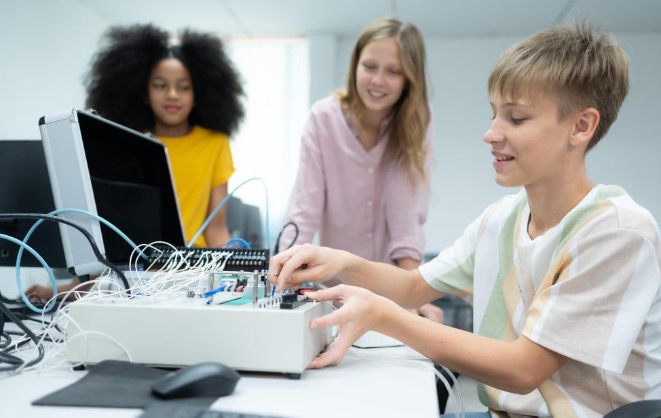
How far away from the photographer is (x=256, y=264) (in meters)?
0.96

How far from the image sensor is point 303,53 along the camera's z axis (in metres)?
4.31

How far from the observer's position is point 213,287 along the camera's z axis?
78 centimetres

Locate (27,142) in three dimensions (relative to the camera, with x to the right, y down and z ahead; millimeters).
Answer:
(-676, -148, 1184)

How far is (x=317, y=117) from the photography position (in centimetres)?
183

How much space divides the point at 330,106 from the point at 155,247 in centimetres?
96

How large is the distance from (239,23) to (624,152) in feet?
9.90

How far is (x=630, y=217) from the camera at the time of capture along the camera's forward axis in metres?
0.76

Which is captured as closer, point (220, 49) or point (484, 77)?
point (220, 49)

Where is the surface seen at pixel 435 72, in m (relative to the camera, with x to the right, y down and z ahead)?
(0.82, -1.07, 4.17)

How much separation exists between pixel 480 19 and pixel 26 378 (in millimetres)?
3760

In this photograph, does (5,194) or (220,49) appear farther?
(220,49)

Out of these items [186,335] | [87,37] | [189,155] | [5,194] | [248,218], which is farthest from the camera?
[87,37]

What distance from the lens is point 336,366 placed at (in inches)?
28.8

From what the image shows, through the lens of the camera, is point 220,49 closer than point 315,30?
Yes

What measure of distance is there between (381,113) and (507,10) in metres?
2.27

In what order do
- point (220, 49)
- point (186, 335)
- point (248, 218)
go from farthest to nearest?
point (248, 218) > point (220, 49) > point (186, 335)

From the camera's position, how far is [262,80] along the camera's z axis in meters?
4.35

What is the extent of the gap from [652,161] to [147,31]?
364 cm

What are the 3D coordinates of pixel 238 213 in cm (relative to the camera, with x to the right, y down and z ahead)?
(-44, 2, 254)

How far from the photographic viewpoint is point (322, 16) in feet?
12.5

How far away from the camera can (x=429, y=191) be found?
1.80 metres

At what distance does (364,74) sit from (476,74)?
8.70 ft
